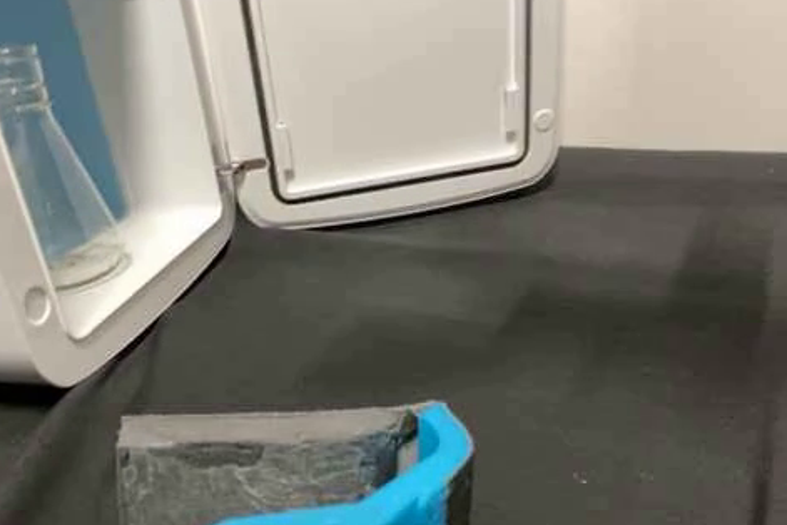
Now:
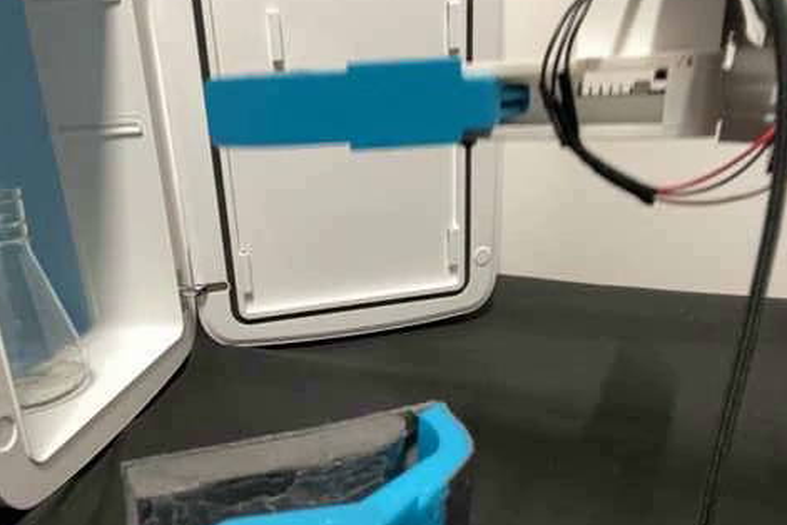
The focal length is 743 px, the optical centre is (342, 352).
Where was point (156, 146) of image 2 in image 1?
[181, 6]
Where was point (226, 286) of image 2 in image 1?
[264, 163]
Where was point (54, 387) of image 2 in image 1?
[90, 267]
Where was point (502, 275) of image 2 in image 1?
[564, 146]
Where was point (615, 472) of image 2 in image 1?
[701, 337]
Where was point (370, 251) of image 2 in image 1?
[419, 119]
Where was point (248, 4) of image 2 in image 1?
out of view
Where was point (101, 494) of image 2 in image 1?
[143, 374]
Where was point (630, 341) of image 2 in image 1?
[712, 206]
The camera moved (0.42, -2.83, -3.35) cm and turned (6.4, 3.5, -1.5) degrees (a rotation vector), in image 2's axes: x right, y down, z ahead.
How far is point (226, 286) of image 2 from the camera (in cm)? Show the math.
Match in image 1: (264, 163)
Lens distortion: small
With the camera's turn undone = (264, 163) rotated by (-6.4, -3.5, 1.5) degrees = (224, 246)
Disparity in y = 246 - 286 = -40 px
Pixels from centre = 246 - 352 = -106 px
Depth = (focal length * move down - pixels from centre * move ahead) / disparity = (743 * (-2.83) - (-106) * (-3.35)) / (-40) = (-2102.69 - 355.1) / (-40) = -2457.79 / (-40) = 61.4 cm
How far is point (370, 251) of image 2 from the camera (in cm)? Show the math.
Match in image 1: (419, 119)
Lens distortion: small
With the camera's turn undone = (419, 119) rotated by (-6.4, -3.5, 1.5) degrees = (377, 210)
Disparity in y = 210 - 251 = -41 px
Pixels from centre = 210 - 352 = -142 px
Depth = (focal length * move down - pixels from centre * move ahead) / disparity = (743 * (-2.83) - (-142) * (-3.35)) / (-41) = (-2102.69 - 475.7) / (-41) = -2578.39 / (-41) = 62.9 cm
